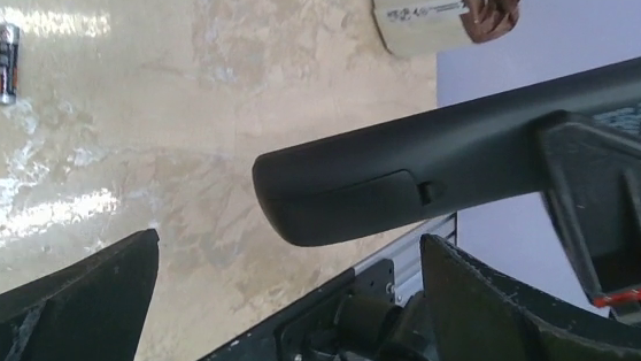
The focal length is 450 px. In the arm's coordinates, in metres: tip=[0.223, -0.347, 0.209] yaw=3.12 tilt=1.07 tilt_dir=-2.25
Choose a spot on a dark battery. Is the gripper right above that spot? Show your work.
Dark battery: pixel (7, 67)
Where the gripper would land: (62, 190)
Offset right in the picture ≈ -0.031 m
Offset up in the picture ≈ 0.070 m
Picture right, in the arm's axes = (cos(yaw), sin(yaw)) = (cos(3.12), sin(3.12)) = (-1.000, 0.022)
Picture up, in the arm's axes = (-sin(yaw), cos(yaw)) = (-0.022, -1.000)
Move = offset right × picture right + offset up × picture up = -0.031 × (-1.000, 0.022) + 0.070 × (-0.022, -1.000) = (0.029, -0.071) m
Target = tip + move = (0.223, -0.347) + (0.029, -0.071) = (0.252, -0.418) m
Length of the move = √(0.029² + (-0.071)²) = 0.077 m
Lined up (within 0.02 m)? 0.077 ≥ 0.02, so no
